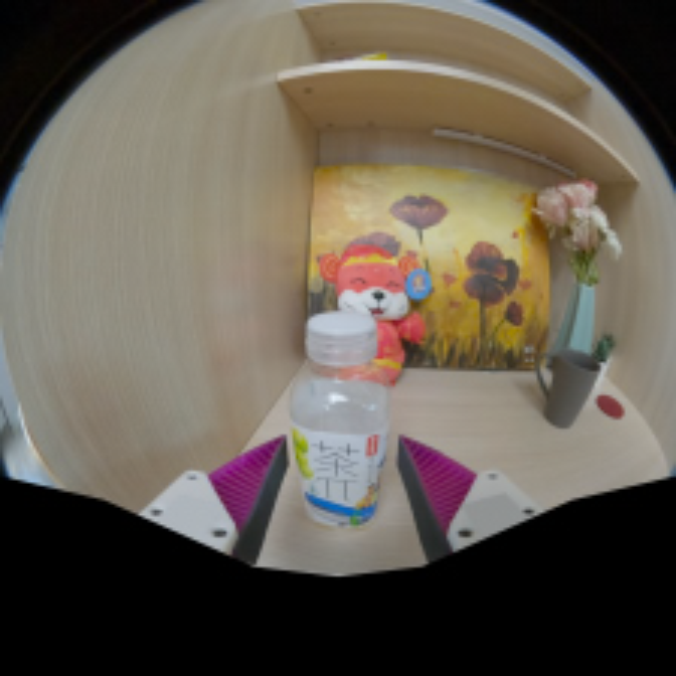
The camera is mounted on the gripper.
<question>Please report the distance between the lens and point (185, 499). (Unit: cm) Return JSON.</question>
<answer>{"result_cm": 7.3}</answer>
<question>Depth-wise, which is further back, point (460, 523) or point (381, 221)? Return JSON.</question>
<answer>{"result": "point (381, 221)"}</answer>
<question>Point (336, 221) — depth (cm)? Return JSON.</question>
<answer>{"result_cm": 46.7}</answer>
<question>Along the viewing direction, how far away is point (505, 448) (cm)? Return JSON.</question>
<answer>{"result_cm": 26.3}</answer>
<question>Which of these two is further from the camera: point (511, 170), point (541, 442)? Return JSON.</question>
<answer>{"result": "point (511, 170)"}</answer>
<question>Find the real distance, not the image one, between point (541, 442) and point (511, 170). (Unit: cm) Return JSON.</question>
<answer>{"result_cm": 55.1}</answer>
